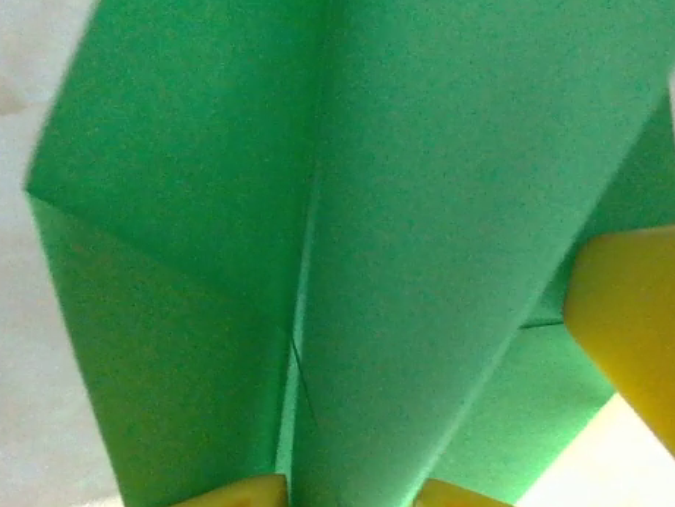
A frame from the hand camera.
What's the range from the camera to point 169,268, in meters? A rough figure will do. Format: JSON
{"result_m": 0.09}
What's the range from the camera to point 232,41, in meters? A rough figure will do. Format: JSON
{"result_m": 0.09}
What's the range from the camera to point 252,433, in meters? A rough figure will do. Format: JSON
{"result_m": 0.09}
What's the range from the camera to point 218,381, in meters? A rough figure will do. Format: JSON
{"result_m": 0.09}
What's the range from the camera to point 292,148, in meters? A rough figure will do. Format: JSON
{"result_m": 0.09}
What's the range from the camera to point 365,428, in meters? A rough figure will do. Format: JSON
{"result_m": 0.07}
